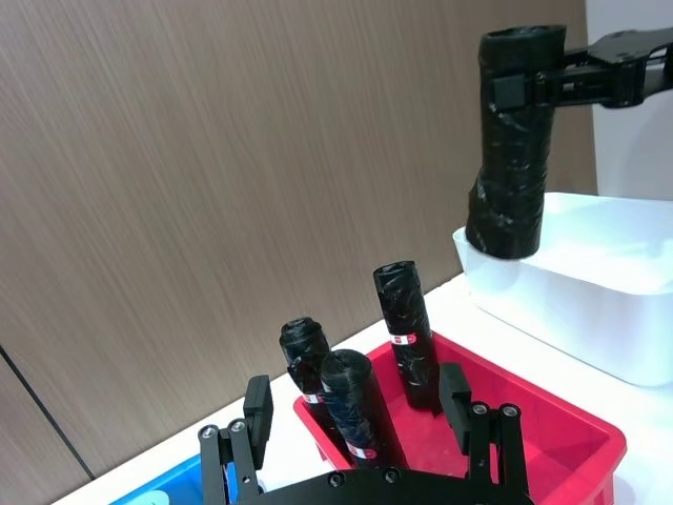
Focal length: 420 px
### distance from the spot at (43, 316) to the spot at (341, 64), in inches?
18.9 inches

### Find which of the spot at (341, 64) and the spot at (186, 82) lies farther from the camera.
The spot at (341, 64)

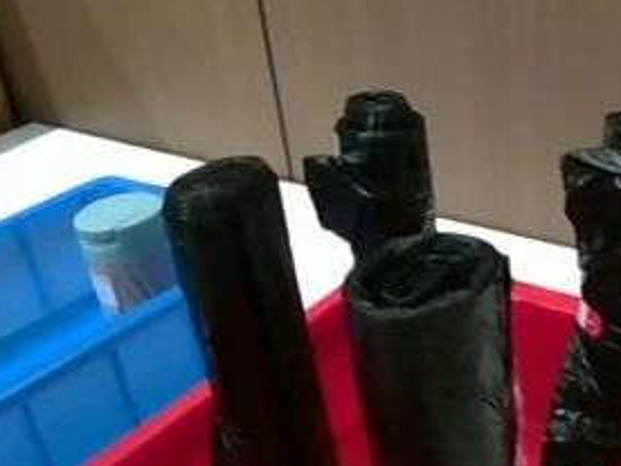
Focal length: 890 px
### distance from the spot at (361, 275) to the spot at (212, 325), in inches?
3.7 inches

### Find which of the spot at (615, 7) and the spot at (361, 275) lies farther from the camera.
The spot at (615, 7)

